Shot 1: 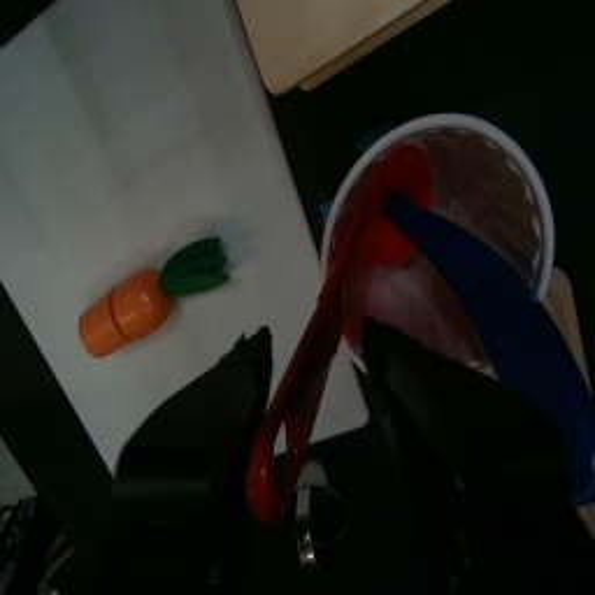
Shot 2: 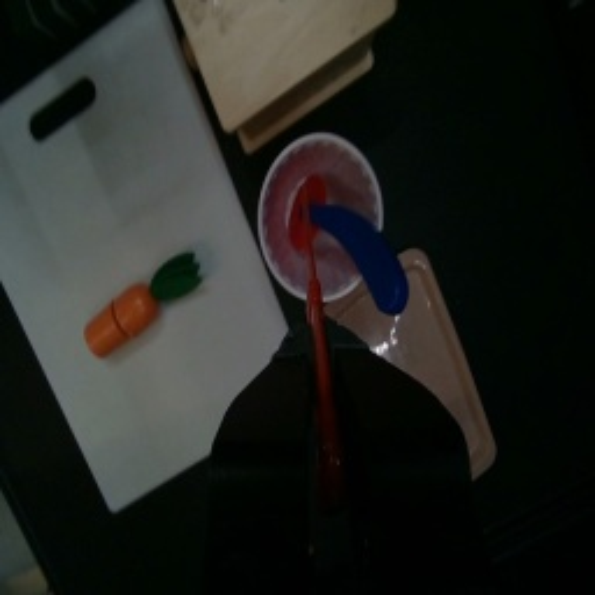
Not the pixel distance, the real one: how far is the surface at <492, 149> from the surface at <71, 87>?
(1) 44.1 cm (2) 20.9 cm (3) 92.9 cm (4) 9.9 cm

(1)

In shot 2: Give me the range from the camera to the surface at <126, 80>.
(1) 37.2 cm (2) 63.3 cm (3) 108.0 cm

(1)

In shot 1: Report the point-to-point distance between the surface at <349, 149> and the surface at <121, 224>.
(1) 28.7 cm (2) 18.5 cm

(2)

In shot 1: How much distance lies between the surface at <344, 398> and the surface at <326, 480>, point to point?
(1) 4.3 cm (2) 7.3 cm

(2)

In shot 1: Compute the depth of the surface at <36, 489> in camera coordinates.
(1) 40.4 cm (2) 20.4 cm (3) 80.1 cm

(1)

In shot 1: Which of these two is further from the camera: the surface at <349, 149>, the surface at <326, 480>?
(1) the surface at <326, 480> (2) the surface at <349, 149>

(1)

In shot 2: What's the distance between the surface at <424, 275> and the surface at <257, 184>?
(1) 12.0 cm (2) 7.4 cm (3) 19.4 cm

(3)

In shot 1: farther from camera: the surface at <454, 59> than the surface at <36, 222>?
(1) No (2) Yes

(1)

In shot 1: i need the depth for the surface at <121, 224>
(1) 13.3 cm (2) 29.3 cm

(2)

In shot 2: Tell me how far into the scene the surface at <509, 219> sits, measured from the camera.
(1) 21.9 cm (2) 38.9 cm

(2)

